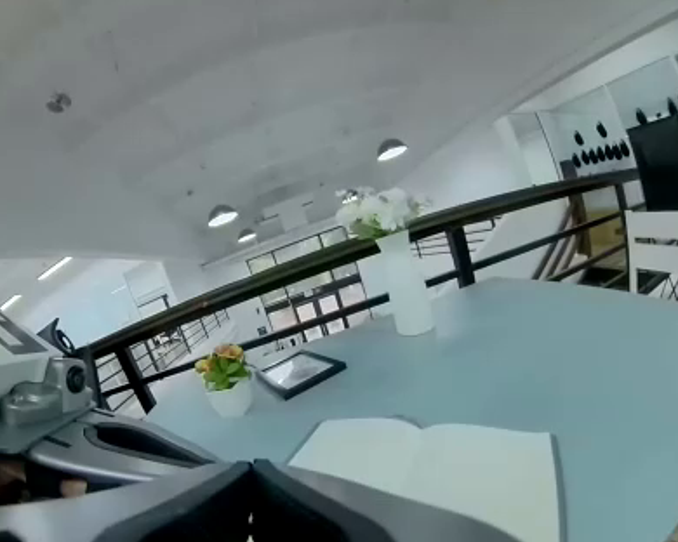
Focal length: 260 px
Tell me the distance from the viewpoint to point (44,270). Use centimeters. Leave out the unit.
314.2
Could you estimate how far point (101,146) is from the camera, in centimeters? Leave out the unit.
254.4
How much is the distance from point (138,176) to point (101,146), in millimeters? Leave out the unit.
962
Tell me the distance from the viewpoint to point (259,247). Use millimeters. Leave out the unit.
6698
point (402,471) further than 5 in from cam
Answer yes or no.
Yes
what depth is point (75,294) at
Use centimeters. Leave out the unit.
377.3
